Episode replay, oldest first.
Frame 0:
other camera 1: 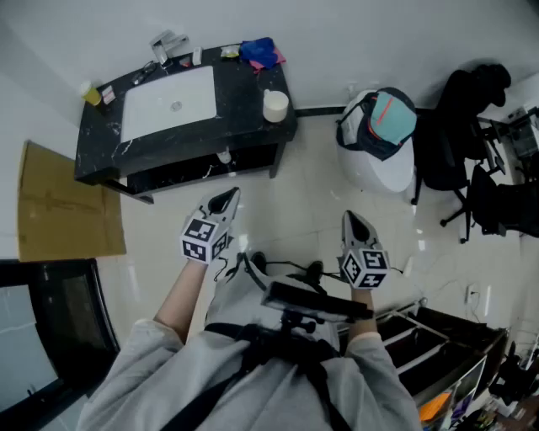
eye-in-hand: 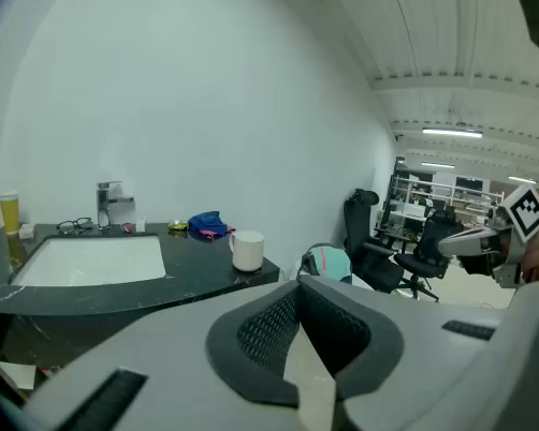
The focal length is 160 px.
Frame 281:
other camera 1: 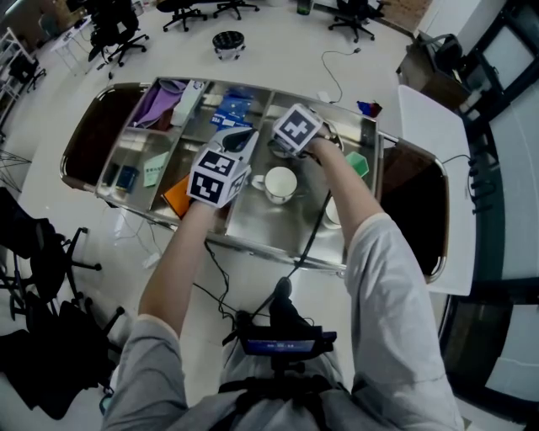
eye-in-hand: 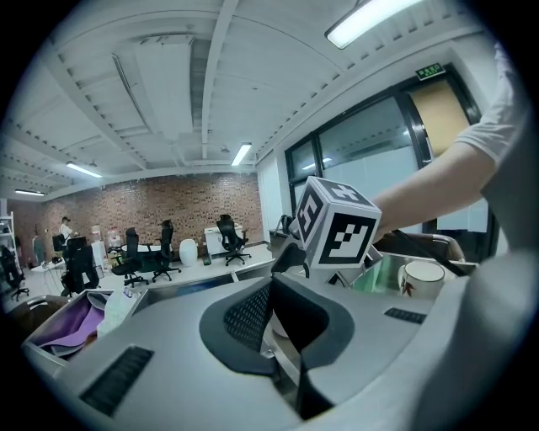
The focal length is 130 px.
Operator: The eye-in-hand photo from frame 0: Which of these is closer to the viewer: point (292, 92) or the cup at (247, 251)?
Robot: cup at (247, 251)
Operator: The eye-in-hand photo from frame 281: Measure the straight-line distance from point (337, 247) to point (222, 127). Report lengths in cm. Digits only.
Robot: 283.6
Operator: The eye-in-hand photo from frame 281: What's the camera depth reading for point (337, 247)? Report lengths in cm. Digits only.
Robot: 11.2
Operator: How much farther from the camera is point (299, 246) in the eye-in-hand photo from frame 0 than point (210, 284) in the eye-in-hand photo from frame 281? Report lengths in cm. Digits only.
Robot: 108.9
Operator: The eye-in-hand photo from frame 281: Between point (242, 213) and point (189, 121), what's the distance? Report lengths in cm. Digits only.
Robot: 282.5
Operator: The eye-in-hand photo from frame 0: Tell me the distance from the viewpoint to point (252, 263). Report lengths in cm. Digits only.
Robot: 41.1
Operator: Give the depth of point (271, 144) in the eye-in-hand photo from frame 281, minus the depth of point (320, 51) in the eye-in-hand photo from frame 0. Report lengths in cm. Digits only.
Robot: 201.5
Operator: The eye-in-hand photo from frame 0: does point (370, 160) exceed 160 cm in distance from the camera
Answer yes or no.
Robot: Yes.
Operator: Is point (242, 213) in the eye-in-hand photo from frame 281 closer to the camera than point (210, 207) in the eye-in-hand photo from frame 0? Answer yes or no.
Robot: No.
